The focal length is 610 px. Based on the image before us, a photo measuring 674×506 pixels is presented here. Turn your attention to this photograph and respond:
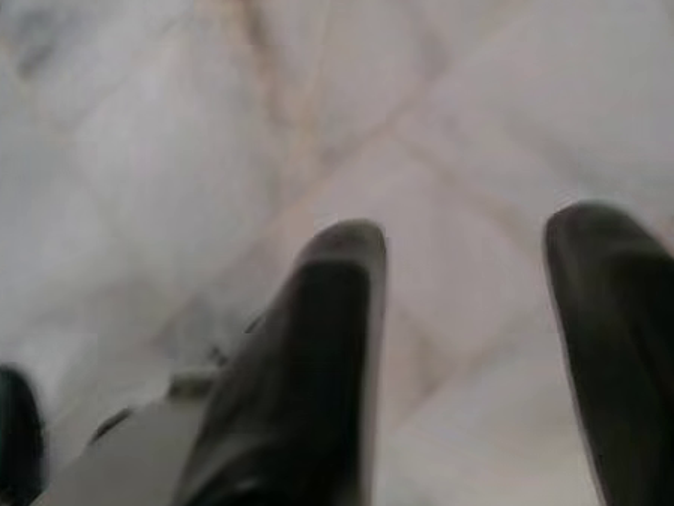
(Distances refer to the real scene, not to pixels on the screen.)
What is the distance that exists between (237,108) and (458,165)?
25.0 centimetres

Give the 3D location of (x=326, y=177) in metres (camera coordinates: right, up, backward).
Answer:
(-0.011, 0.083, -0.668)

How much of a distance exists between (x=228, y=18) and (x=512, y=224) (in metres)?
0.387

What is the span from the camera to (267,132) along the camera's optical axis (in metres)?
0.668

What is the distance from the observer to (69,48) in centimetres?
67.1

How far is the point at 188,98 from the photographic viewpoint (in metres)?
0.669

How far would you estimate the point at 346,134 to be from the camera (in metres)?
0.665

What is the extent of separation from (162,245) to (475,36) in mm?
411

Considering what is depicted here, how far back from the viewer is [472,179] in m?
0.661

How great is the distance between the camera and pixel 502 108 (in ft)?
2.143

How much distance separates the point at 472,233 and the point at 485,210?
0.029 meters

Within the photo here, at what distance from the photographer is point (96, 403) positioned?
689 millimetres

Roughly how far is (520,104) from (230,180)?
330mm

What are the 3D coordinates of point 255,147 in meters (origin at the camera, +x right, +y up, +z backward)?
(-0.088, 0.116, -0.669)

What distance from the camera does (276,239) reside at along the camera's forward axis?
673 millimetres

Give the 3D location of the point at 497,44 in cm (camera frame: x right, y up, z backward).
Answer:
(17.7, 23.1, -64.8)

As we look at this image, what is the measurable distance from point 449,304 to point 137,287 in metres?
0.339

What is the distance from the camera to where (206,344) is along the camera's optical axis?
0.681 metres
